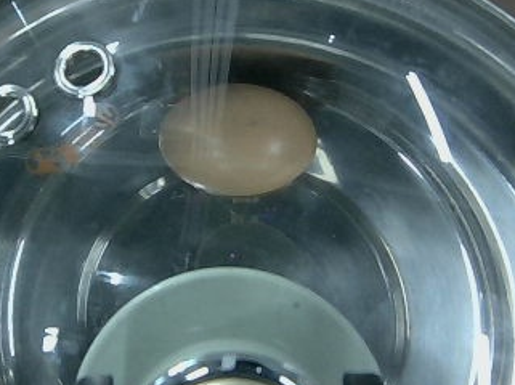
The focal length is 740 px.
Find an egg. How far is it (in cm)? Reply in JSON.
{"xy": [236, 137], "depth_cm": 28.0}
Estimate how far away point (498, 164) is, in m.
0.219
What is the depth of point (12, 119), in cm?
22.8
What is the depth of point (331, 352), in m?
0.160
